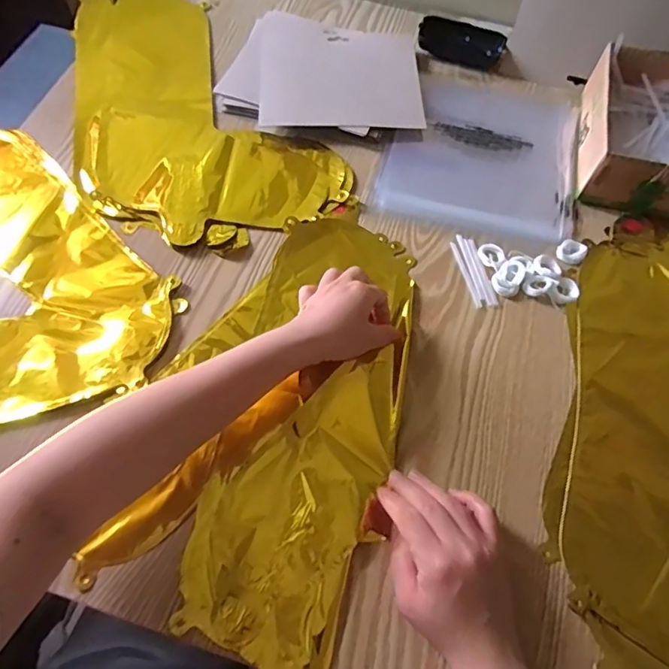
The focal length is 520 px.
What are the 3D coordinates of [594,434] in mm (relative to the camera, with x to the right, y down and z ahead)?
(227, 87, 458)

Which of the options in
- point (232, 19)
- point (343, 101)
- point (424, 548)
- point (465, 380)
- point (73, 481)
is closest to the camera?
point (73, 481)

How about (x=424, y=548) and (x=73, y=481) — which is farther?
(x=424, y=548)

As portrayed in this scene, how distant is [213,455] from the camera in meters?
0.44

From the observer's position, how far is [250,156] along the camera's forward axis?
595mm

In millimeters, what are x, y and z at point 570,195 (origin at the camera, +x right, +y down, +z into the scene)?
(262, -154, 582)

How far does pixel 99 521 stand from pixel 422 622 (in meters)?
0.23

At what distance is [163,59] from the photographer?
2.187 feet

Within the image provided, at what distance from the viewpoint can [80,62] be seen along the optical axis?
2.145 feet

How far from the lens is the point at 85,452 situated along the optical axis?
33.5 cm

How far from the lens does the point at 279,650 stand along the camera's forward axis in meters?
0.37

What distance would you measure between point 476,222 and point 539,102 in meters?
0.23

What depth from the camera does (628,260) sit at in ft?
1.77

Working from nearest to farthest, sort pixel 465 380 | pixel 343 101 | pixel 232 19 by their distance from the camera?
pixel 465 380, pixel 343 101, pixel 232 19

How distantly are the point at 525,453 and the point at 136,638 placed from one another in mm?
400

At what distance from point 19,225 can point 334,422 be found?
389mm

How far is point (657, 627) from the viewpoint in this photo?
1.275 feet

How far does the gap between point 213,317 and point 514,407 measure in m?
0.29

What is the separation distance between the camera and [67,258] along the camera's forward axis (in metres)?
0.52

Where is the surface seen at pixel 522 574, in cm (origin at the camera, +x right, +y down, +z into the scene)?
(14.4, 18.4, 40.1)

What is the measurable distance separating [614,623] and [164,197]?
55.8 cm

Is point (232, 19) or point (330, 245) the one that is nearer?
point (330, 245)

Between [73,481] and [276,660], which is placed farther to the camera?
[276,660]
